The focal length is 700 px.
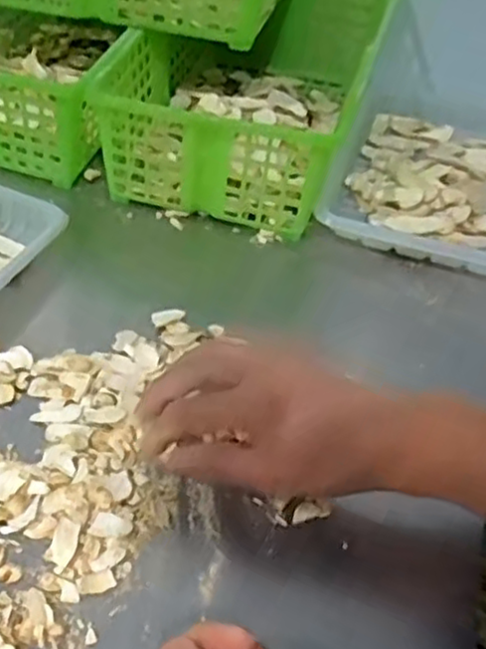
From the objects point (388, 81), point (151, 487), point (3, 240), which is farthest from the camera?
point (388, 81)

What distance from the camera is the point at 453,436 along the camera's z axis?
394 millimetres

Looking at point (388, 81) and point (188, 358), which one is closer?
point (188, 358)

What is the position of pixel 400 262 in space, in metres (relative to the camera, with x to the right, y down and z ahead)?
(0.130, -0.049, 0.648)

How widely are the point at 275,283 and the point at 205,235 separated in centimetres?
8.2

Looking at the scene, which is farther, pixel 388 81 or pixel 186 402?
pixel 388 81

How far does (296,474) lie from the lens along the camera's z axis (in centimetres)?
39.6

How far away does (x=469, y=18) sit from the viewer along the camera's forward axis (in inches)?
35.18

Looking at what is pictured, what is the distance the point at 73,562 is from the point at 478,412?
0.792 ft

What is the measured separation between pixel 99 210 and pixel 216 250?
0.387 ft

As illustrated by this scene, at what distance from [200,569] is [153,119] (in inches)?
14.60

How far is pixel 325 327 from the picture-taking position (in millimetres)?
603

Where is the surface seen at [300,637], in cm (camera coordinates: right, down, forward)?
(3.3, 17.8, 39.2)

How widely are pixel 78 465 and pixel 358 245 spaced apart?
33.2cm

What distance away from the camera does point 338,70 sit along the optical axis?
895mm

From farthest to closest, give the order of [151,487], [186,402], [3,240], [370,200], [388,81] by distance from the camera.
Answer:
[388,81]
[370,200]
[3,240]
[151,487]
[186,402]

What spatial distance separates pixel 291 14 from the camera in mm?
862

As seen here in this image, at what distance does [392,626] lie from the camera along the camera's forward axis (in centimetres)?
41.2

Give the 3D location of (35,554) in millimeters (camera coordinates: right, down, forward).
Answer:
(-124, 139, 398)

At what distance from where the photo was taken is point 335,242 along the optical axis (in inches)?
25.82

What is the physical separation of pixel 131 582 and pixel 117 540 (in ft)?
0.09

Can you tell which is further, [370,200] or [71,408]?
[370,200]

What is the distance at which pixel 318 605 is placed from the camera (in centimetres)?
41.3
